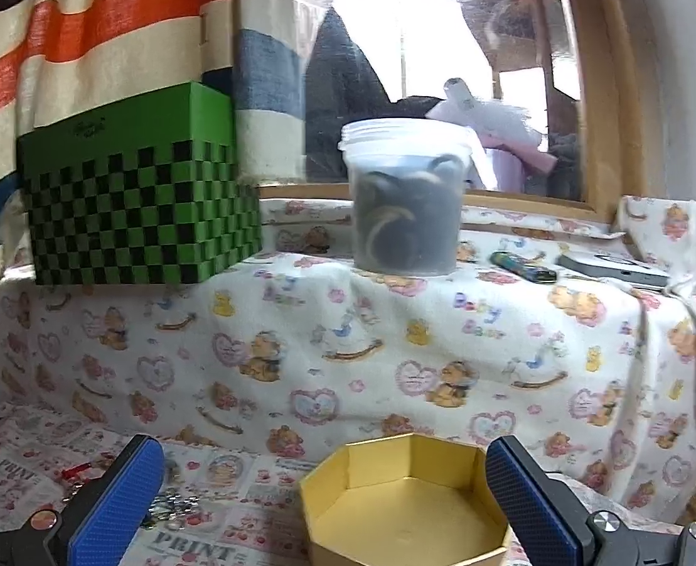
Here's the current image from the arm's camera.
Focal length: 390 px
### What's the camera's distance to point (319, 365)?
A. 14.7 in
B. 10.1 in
B

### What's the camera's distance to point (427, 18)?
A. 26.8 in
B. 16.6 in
B

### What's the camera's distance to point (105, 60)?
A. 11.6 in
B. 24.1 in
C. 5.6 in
A

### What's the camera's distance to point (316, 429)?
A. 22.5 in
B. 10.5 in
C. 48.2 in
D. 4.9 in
B

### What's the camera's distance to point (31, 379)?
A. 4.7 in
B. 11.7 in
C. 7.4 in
B

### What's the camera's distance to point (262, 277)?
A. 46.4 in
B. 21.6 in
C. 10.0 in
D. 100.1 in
C

